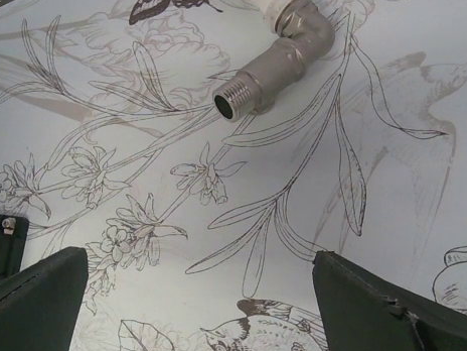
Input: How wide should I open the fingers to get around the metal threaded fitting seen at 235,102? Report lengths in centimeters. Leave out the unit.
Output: 2.0
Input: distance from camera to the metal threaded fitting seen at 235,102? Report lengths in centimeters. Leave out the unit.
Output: 20.2
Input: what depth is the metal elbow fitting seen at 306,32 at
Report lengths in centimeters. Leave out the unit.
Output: 21.9
